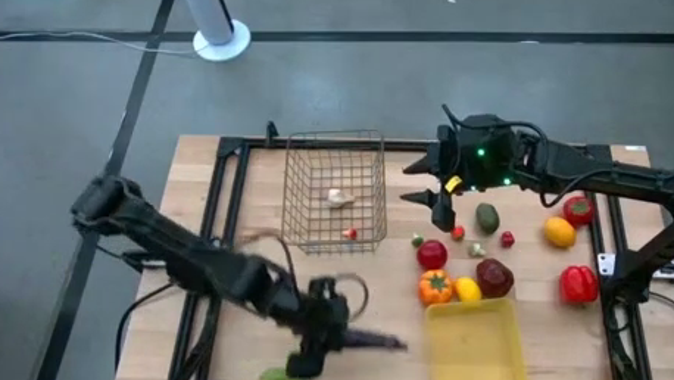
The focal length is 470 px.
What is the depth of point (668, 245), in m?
0.771
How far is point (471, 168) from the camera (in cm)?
74.6
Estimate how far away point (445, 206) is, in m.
0.750
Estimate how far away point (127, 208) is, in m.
0.662
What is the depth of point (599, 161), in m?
0.685
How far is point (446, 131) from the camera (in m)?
0.798
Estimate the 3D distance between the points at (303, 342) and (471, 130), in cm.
45.3
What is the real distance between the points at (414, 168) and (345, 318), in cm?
28.5
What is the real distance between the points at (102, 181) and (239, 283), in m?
0.259
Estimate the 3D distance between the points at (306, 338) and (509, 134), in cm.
47.7
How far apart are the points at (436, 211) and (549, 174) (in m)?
0.181
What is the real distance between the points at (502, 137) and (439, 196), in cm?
16.0
